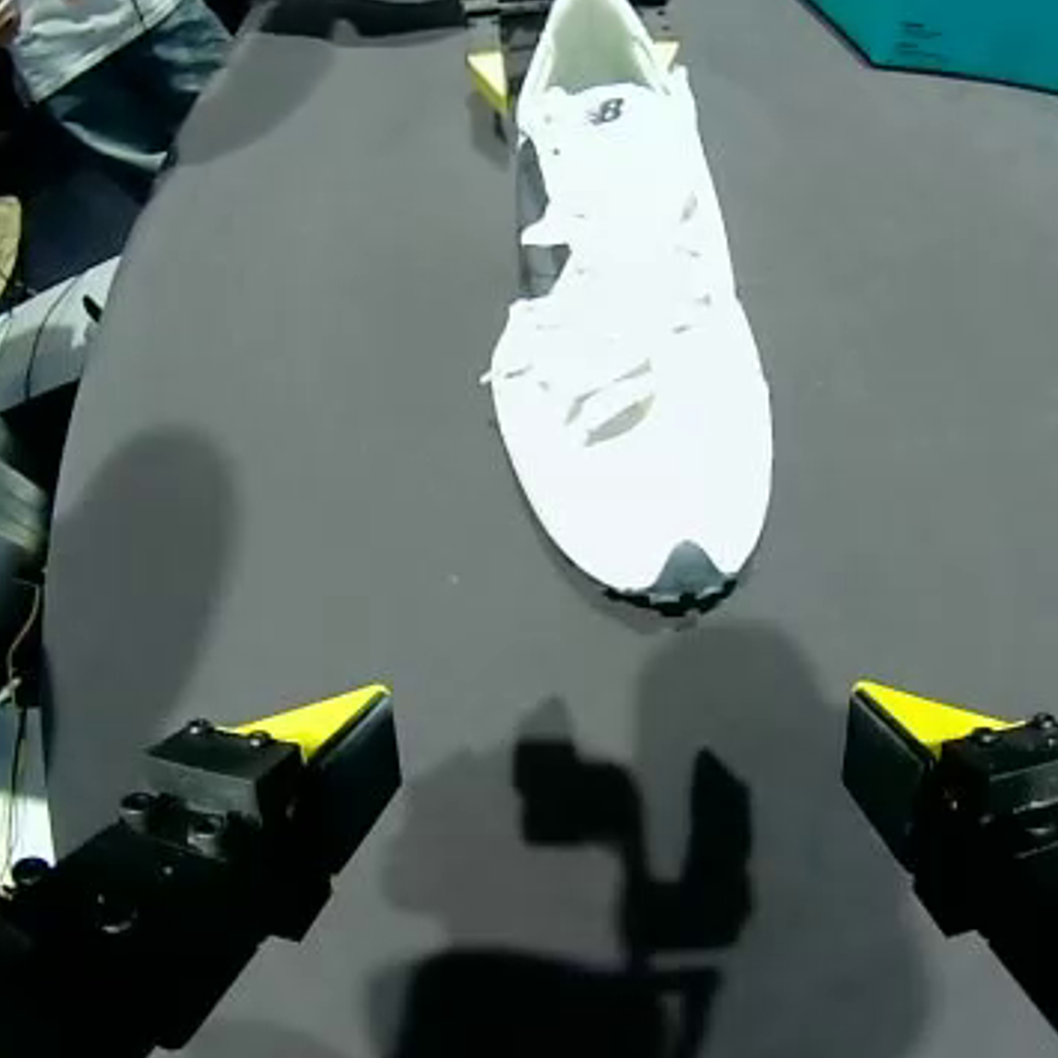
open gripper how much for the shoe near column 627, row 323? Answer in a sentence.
The shoe near column 627, row 323 is approximately 9.2 cm in width.
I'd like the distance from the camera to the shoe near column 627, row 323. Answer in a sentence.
Measured from the camera, the shoe near column 627, row 323 is 22.0 cm away.
